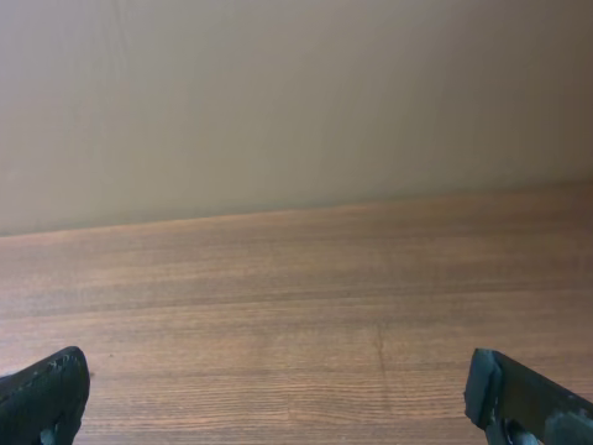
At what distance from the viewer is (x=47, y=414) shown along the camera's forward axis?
0.254ft

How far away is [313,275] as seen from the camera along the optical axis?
1.516ft

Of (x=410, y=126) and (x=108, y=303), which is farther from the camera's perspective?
(x=410, y=126)

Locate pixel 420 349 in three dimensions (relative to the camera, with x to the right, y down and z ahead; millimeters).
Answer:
(106, 108, 345)

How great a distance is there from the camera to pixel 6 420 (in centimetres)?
6.6

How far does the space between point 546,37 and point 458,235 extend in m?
0.29

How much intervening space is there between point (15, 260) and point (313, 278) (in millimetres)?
440

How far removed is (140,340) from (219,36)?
0.40 m

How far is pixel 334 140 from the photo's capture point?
0.60 meters

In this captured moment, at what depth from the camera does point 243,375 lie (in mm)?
337

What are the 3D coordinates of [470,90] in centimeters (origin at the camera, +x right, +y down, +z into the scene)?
(24.4, -18.5, 56.9)

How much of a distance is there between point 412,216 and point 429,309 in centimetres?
20.6

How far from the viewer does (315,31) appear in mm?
534

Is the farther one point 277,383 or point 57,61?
point 57,61

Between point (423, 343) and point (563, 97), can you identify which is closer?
point (423, 343)

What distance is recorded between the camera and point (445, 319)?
1.234ft

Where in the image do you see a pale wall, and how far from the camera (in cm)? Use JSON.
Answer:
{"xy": [262, 100], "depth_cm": 57.2}

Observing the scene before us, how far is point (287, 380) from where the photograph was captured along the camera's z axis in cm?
32.9
